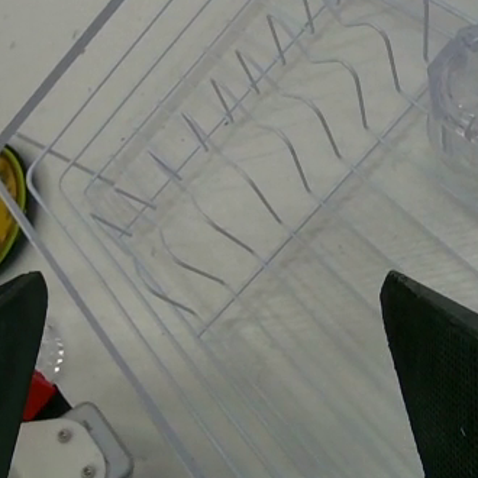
need to line the fingers up with the dish rack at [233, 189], which way, left or right?
=> right
How far does the hand need to go straight ahead to be even with the dish rack? [m]
=> around 0.213 m
